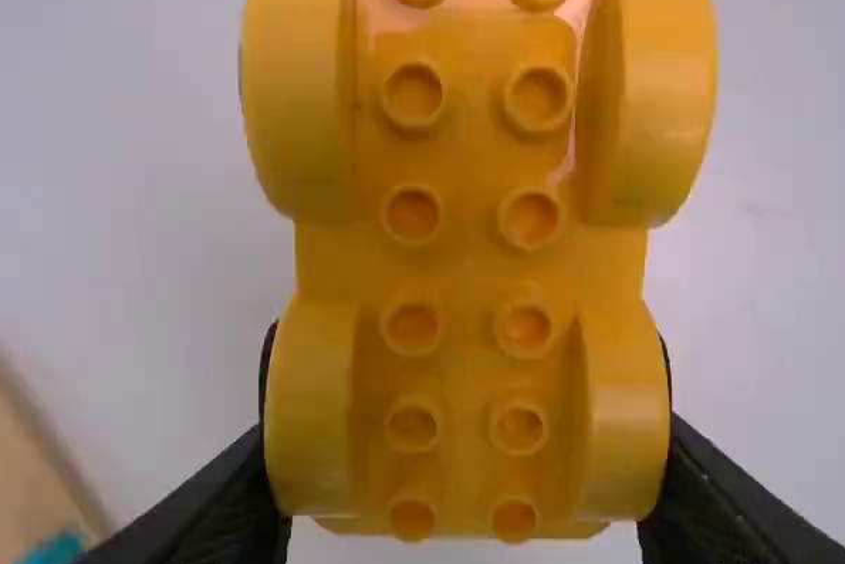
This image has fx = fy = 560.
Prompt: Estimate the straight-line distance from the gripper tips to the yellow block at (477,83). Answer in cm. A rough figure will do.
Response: Approximately 6 cm

